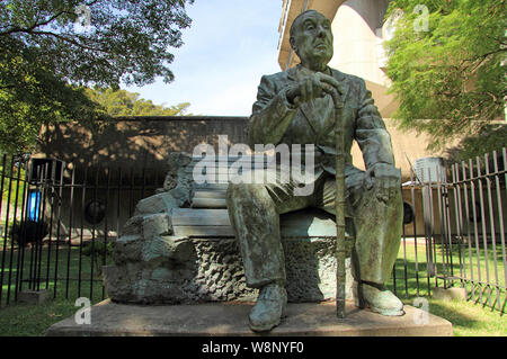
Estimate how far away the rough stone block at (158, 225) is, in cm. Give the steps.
Endpoints: (142, 225), (171, 225)
Physical size ≈ 21.7 cm
Size in pixels = 171 − 142 = 29 px
Focal length ≈ 370 px
Distance from the camera = focal length × physical size / size in pixels = 370 × 21.7 / 29 = 276.9 cm
